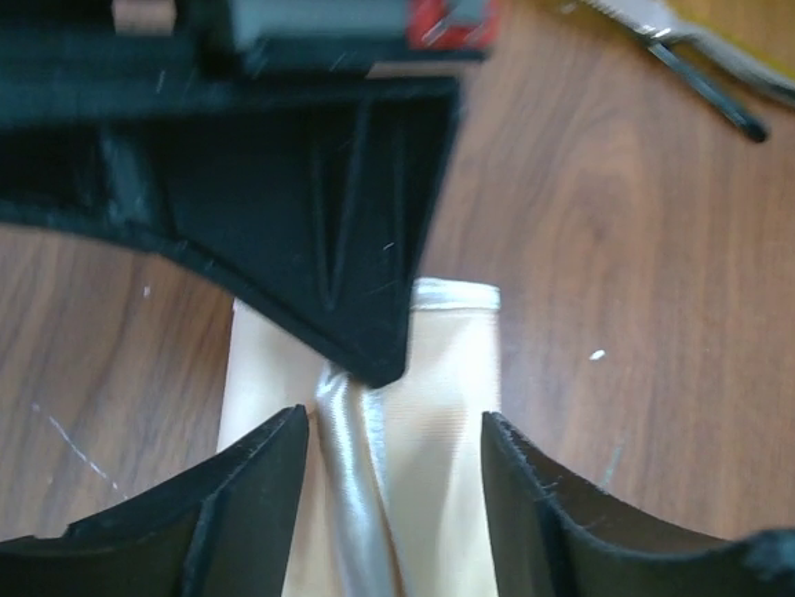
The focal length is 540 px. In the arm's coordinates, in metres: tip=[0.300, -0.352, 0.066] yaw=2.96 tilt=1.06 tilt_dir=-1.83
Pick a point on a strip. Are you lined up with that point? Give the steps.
Strip: pixel (356, 510)
Spot straight below the gripper: (386, 427)
Error right in the picture ≈ -0.009 m
Error up in the picture ≈ -0.025 m
Picture right, in the arm's axes = (cos(yaw), sin(yaw)) = (cos(2.96), sin(2.96)) = (-0.984, 0.181)
Picture up, in the arm's axes = (-sin(yaw), cos(yaw)) = (-0.181, -0.984)
Move = error right * picture right + error up * picture up = -0.009 * (-0.984, 0.181) + (-0.025) * (-0.181, -0.984) = (0.013, 0.023) m
New position = tip + move = (0.300, -0.352) + (0.013, 0.023) = (0.313, -0.329) m
Length of the move = sqrt(0.013^2 + 0.023^2) = 0.026 m
Lined up (within 0.02 m)? 0.026 >= 0.02, so no
